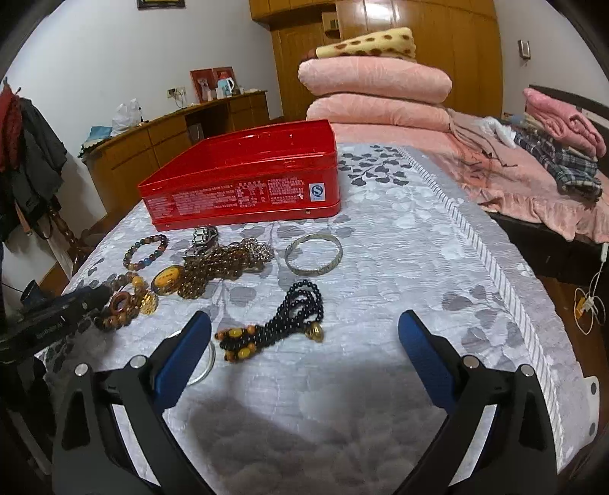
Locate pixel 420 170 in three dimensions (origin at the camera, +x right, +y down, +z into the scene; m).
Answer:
(0.179, -0.123, 0.319)

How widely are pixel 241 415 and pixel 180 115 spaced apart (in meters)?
2.017

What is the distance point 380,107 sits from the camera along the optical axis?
2.563 ft

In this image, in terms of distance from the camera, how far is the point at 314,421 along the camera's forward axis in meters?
0.097

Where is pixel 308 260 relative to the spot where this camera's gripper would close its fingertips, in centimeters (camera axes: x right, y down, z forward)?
(0.1, -2.8, 6.6)

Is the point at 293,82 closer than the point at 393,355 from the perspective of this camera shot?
No

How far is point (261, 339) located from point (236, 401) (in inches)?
1.66

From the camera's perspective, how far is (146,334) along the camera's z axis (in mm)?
147

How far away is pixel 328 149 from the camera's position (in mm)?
404

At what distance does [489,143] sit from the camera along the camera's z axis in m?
0.577

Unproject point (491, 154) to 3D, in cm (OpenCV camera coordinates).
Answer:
(63.9, -32.7, 56.3)

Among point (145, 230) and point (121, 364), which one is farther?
point (145, 230)

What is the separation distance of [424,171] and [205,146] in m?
0.398

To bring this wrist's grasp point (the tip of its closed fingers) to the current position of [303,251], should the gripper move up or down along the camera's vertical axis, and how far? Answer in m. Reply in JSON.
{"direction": "up", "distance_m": 0.035}

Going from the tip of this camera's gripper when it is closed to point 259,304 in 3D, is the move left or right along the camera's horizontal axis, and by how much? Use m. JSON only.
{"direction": "left", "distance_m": 0.035}

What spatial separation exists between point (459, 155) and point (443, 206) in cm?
58.2

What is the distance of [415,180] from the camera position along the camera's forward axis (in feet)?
0.970

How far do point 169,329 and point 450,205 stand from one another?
1.025 feet

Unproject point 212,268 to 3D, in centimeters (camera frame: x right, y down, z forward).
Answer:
(-7.8, 1.6, 18.5)

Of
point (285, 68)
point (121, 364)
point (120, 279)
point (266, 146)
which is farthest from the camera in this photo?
point (285, 68)

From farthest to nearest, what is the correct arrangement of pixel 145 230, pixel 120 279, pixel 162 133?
pixel 162 133 > pixel 145 230 > pixel 120 279

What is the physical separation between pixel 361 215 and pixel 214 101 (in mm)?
2151

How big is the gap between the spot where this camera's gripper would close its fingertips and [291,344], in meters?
0.025

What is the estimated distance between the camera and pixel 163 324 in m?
0.154

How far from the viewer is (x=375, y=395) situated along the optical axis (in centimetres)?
10.4

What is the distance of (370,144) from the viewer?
1.434ft

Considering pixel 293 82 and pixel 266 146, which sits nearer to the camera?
pixel 266 146
